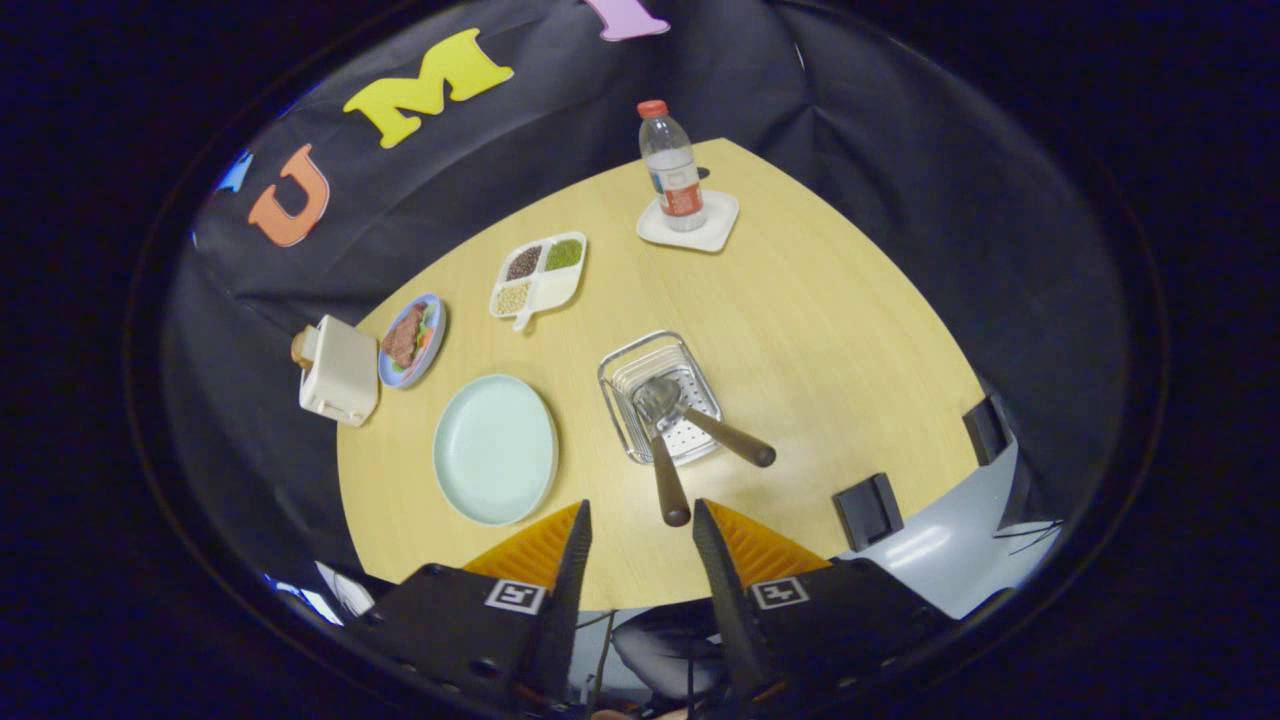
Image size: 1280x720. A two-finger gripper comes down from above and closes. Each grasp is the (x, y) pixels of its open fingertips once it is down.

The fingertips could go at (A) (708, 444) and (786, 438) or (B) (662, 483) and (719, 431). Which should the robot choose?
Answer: A

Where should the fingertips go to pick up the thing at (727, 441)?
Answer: [[728, 471], [748, 422]]

